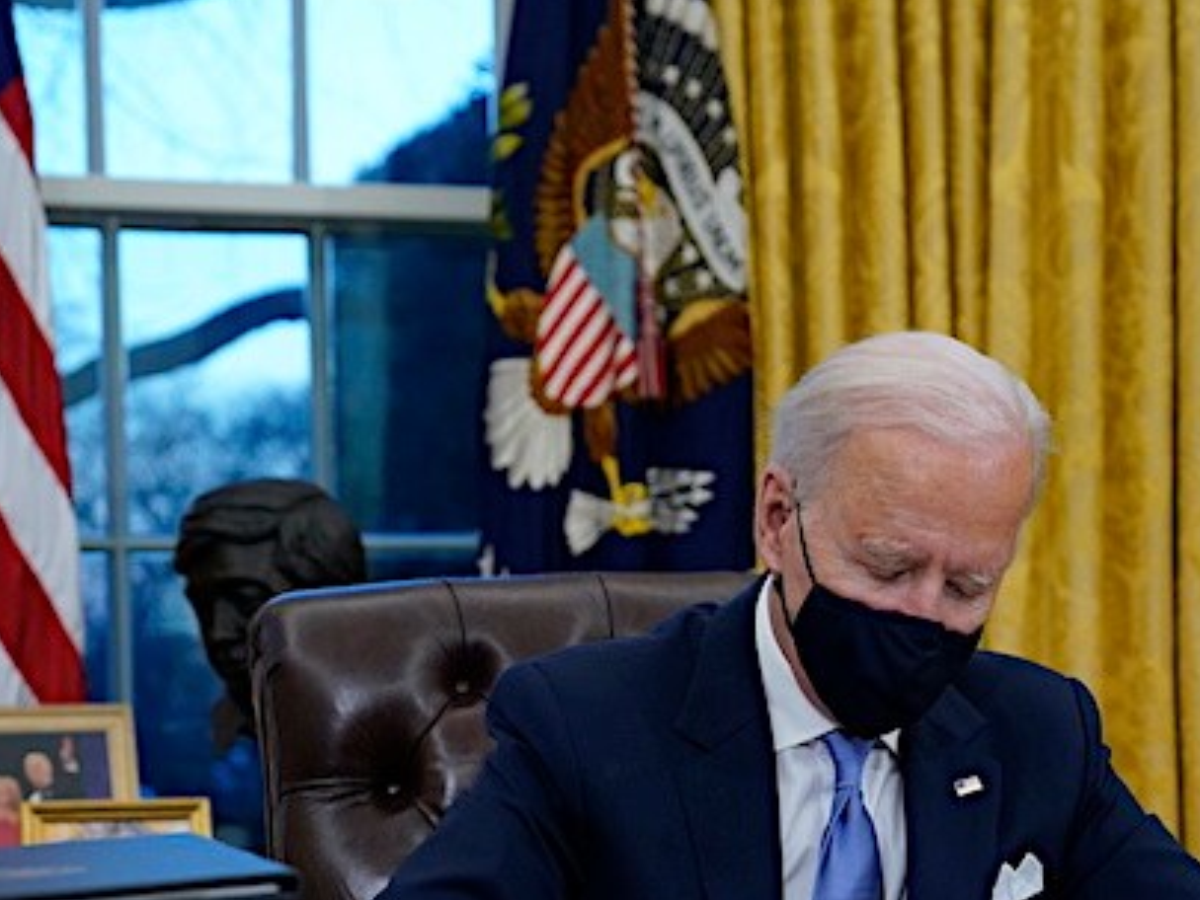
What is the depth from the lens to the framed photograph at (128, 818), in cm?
287.1
